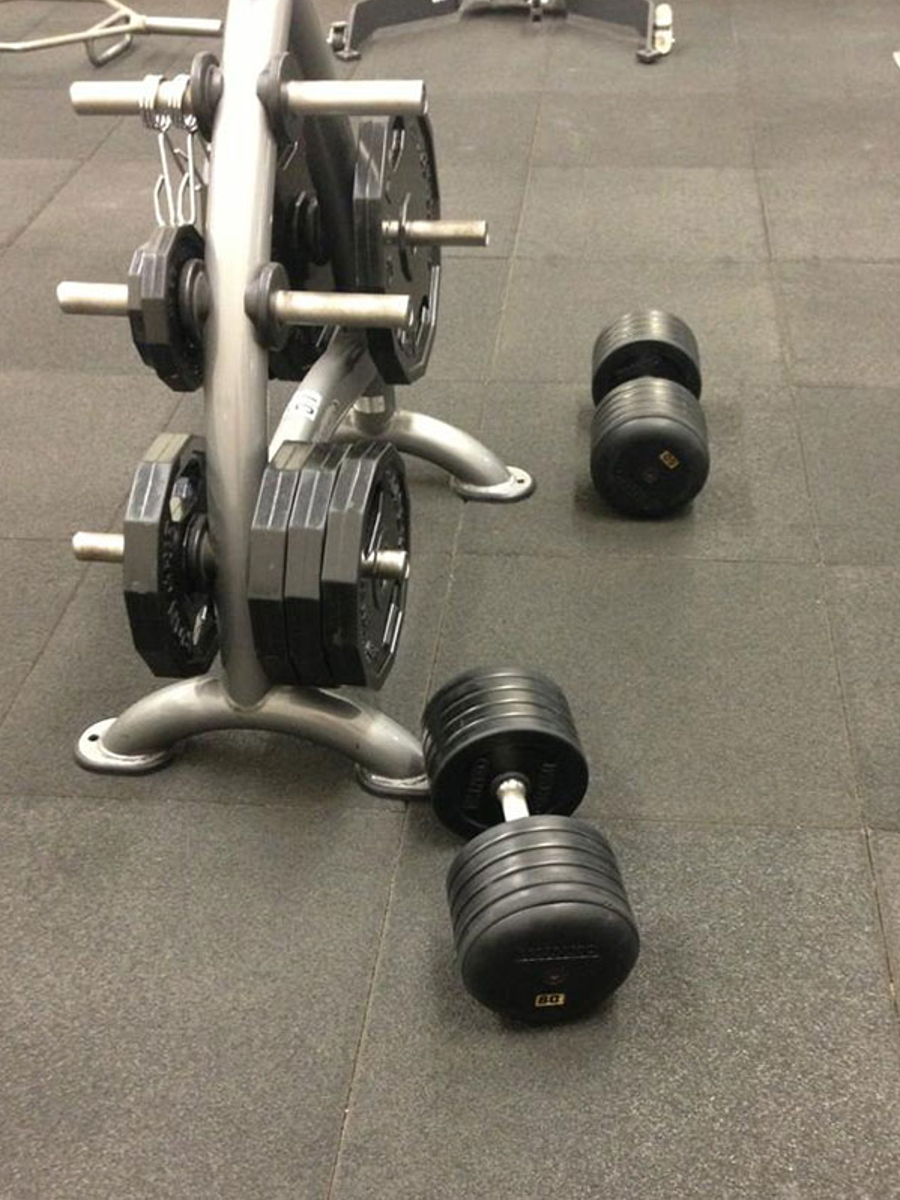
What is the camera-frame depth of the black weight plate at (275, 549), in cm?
148.9
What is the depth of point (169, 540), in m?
1.544
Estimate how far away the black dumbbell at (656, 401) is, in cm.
218.0
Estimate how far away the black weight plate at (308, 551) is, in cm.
148.2
